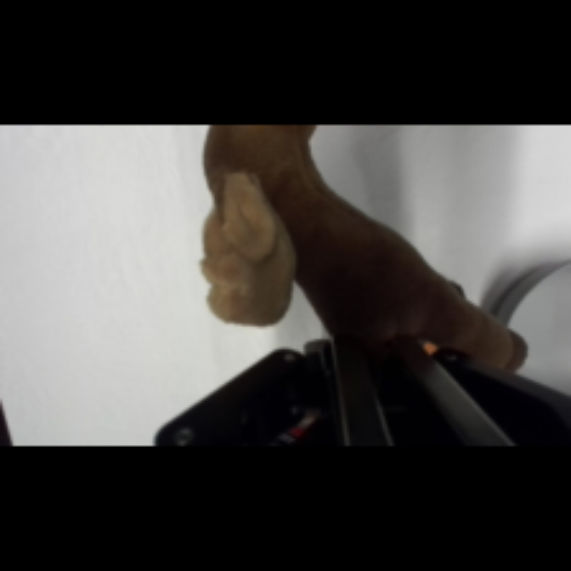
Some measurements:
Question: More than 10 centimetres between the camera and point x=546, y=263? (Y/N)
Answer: Y

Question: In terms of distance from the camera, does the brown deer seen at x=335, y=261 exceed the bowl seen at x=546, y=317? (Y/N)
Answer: N

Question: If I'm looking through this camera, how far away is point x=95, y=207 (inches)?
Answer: ~15.3 inches

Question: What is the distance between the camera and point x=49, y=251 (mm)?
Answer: ~407 millimetres

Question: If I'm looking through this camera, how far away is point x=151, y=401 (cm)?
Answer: ~43.3 centimetres

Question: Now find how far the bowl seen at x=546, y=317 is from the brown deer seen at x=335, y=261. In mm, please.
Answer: ~358 millimetres

